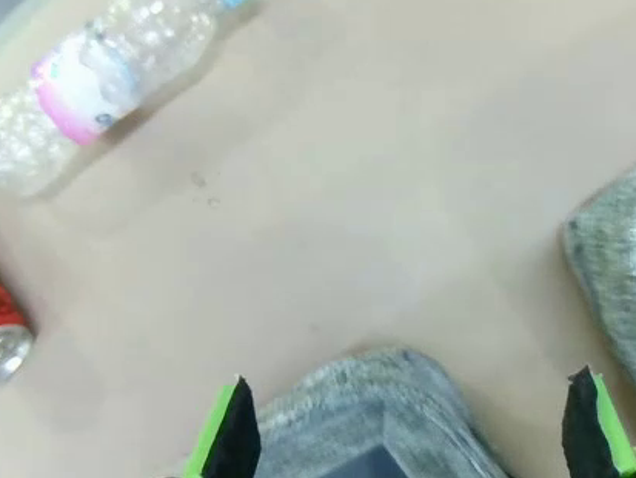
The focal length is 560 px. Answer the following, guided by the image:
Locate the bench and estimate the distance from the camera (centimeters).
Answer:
[387, 161], 24.9 centimeters

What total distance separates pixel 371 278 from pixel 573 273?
0.293 feet

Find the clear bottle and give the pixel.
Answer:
[110,76]

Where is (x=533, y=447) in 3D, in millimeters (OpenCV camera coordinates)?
(94, 93, 222)

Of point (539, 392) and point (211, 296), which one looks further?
point (211, 296)

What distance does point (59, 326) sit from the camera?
285mm

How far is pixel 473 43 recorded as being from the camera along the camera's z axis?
245 mm

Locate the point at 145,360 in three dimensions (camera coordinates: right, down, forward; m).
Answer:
(-0.088, 0.060, 0.270)

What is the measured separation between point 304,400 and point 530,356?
0.369ft

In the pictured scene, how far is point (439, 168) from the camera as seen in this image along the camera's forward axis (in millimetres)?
243

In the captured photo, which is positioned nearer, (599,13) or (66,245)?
(599,13)

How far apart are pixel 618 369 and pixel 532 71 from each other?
14.1 centimetres

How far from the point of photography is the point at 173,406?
0.264m

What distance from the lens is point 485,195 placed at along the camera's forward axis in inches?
9.34

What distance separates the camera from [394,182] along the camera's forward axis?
24.8cm

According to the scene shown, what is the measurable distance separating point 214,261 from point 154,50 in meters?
0.104

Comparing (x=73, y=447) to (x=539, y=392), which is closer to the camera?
(x=539, y=392)

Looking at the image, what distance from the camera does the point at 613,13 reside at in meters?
0.229

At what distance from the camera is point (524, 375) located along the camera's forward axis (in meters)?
0.226
